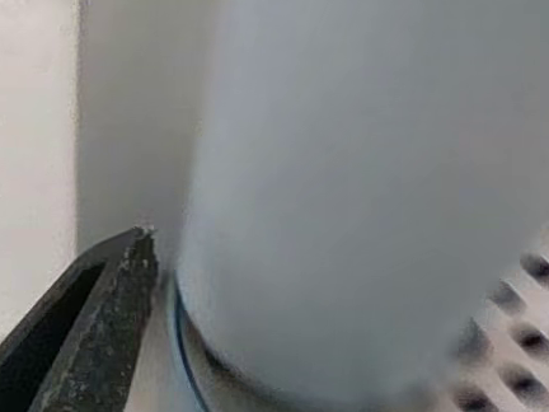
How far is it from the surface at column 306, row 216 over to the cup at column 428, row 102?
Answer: about 30 millimetres
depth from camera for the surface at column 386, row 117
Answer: about 118 millimetres
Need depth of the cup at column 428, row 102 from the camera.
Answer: about 114 millimetres
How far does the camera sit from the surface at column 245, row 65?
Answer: about 132 millimetres
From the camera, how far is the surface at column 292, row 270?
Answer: about 141 millimetres
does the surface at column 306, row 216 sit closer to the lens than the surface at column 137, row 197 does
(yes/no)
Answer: yes
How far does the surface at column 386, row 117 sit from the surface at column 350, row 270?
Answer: about 29 millimetres
